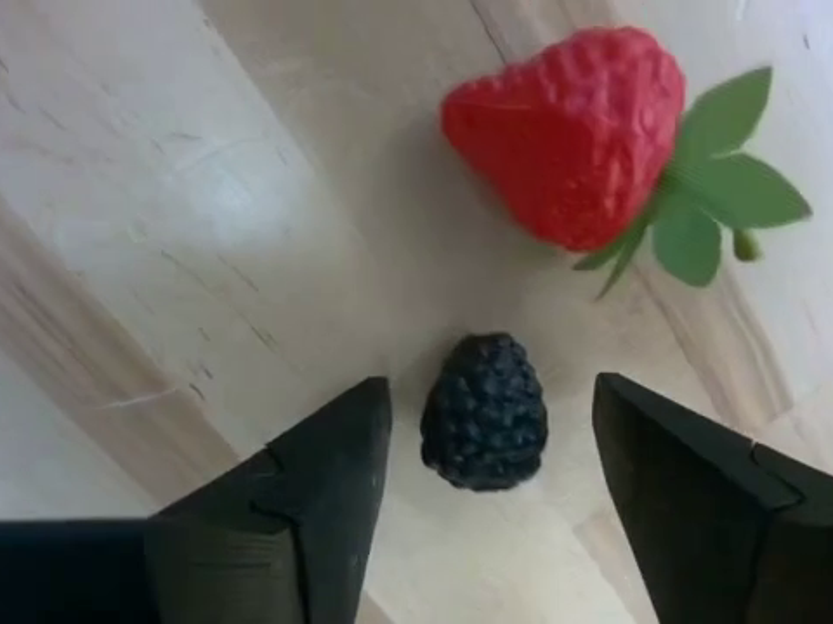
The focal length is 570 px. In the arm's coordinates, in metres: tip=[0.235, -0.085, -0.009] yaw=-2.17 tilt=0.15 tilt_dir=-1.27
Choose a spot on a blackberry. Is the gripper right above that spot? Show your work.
Blackberry: at (485, 413)
Going straight down, the gripper lands at: (504, 405)
Offset right in the image ≈ -0.004 m
Offset up in the image ≈ 0.003 m
Image right, in the arm's axes = (cos(yaw), sin(yaw)) = (cos(-2.17), sin(-2.17)) = (-0.564, -0.826)
Image up, in the arm's axes = (-sin(yaw), cos(yaw)) = (0.826, -0.564)
Move = offset right * image right + offset up * image up = -0.004 * (-0.564, -0.826) + 0.003 * (0.826, -0.564) = (0.005, 0.002) m
Goal = tip + move = (0.235, -0.085) + (0.005, 0.002) = (0.240, -0.083) m
Length of the move = sqrt(0.005^2 + 0.002^2) = 0.005 m
Lined up (within 0.02 m)? 0.005 < 0.02, so yes
